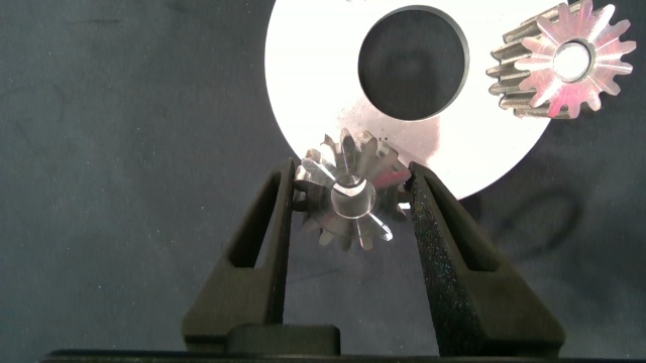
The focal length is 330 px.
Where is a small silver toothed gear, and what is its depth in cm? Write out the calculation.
Position in the image: (350, 172)
Endpoints: (295, 181), (397, 196)
Span in pixels = sqrt((397 - 295)**2 + (196 - 181)**2) = 103 px
Real span ~ 3.4 cm
Distance = focal length * real span / span in pixels = 330 * 3.4 / 103 = 10.9 cm
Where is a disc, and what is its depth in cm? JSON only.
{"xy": [469, 141], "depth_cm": 15.6}
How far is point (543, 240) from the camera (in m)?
0.17
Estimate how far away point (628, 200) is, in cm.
16.5
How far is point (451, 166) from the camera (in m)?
0.16
